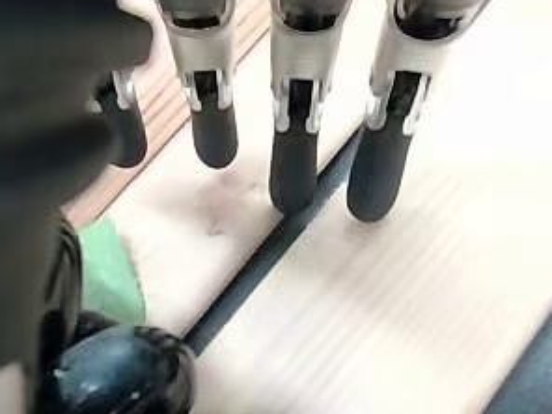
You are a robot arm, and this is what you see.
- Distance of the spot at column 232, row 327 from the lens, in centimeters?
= 14
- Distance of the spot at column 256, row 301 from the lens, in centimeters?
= 14
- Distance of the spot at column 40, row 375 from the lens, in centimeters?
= 8
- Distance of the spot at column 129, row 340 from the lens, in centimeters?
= 10
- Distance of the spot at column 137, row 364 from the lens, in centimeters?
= 9
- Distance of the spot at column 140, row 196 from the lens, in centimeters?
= 17
